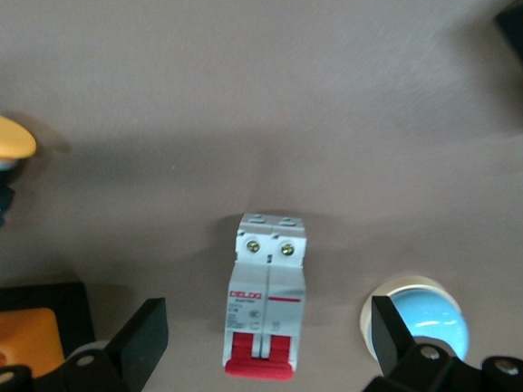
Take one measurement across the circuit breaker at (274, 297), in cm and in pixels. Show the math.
Actual size ≈ 3.6 cm
Edge pixels: (228, 293), (304, 300)
Size in pixels = √((304 − 228)² + (300 − 293)²) = 76 px
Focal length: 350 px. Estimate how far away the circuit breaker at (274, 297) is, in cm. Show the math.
Distance = focal length × actual size / size in pixels = 350 × 3.6 / 76 = 16.6 cm
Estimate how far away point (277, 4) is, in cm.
19.9
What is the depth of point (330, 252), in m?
0.23
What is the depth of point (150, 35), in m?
0.20
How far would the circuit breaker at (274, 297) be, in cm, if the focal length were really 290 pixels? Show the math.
Distance = focal length × actual size / size in pixels = 290 × 3.6 / 76 = 13.7 cm
